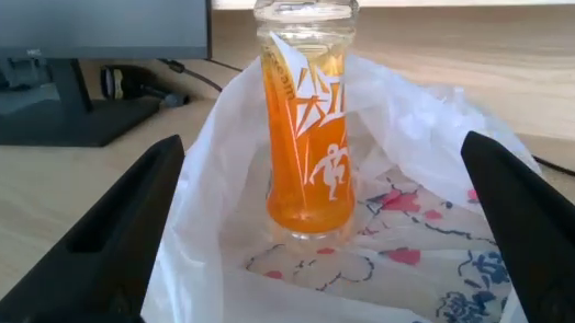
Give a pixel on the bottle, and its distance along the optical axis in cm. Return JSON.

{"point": [308, 127], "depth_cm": 23.0}

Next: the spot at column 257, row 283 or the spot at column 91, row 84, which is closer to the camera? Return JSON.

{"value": "spot at column 257, row 283"}

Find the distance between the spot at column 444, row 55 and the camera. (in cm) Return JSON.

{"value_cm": 46.0}

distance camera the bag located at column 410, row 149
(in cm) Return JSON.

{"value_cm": 34.0}

